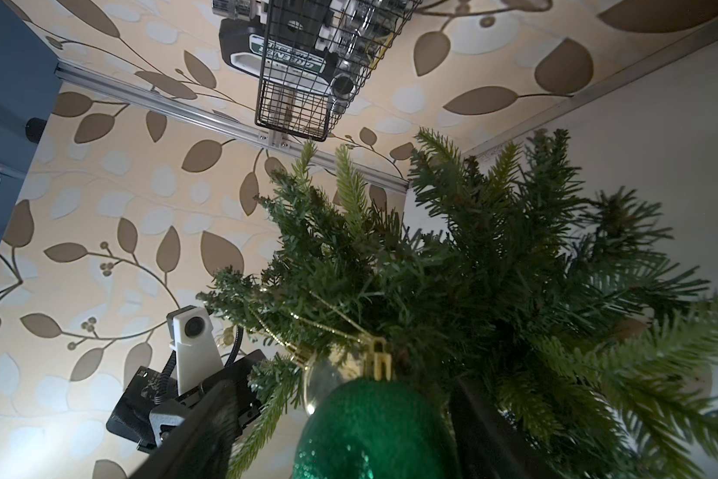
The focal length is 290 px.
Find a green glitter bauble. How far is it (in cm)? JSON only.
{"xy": [375, 444], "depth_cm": 7.5}
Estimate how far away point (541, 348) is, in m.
0.184
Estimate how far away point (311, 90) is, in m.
0.332
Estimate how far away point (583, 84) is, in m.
0.402
